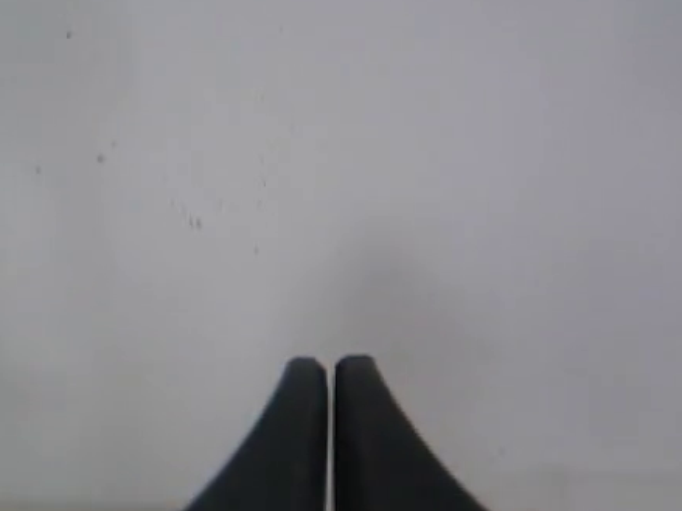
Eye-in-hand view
(1) What distance separates the point at (83, 25) from the camera? A rough figure will do.
Solution: It's 764 millimeters away.
(2) Quick one: depth of the pale wall located at (465, 98)? A rough figure will do.
Solution: The depth is 636 millimeters.
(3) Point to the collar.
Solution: The camera can't see the collar from here.
(4) Depth of the point at (452, 198) from the viewer? A rough figure will do.
Solution: Roughly 664 millimeters.
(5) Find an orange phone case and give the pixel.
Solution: No orange phone case in view, so I can't say.
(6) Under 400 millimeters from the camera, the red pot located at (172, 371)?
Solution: I don't see the red pot anywhere in the frame.
